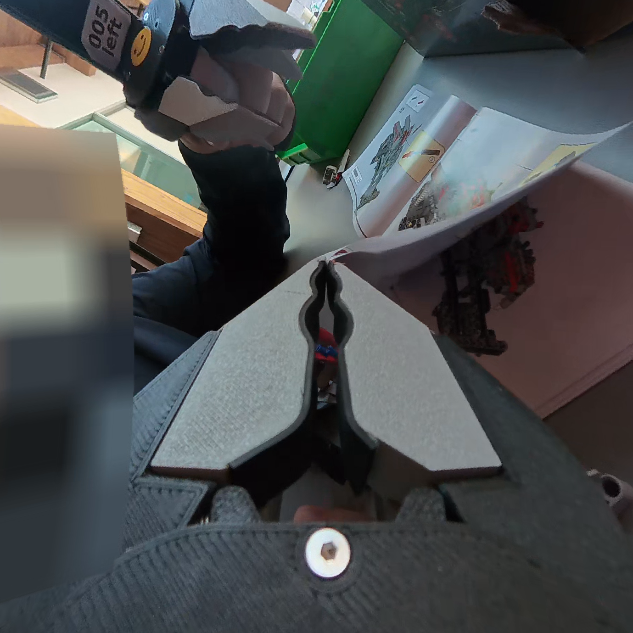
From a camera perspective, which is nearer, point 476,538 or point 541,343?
point 476,538

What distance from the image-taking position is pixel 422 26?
1.048 ft

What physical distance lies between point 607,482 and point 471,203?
0.15 meters

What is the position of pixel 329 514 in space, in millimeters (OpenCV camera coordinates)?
(8, 117, 226)

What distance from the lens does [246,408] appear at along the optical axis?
3.01 inches

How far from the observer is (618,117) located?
16.5 cm

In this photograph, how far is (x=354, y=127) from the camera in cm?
51.9

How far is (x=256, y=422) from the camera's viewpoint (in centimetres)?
7.4

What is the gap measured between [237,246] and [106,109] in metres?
5.32

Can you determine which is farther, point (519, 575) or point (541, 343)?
point (541, 343)

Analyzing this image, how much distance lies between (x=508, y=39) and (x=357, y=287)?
0.26 meters

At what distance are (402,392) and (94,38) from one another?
0.990 feet

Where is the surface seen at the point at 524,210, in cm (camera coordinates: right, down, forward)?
(11.0, -5.7, 19.1)

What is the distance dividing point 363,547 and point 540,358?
0.14 meters

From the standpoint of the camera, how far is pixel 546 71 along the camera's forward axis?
22.0cm

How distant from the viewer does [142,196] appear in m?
1.20

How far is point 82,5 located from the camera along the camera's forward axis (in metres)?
0.22

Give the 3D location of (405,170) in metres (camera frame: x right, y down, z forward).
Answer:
(0.070, -0.116, 0.284)

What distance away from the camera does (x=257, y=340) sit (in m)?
0.09
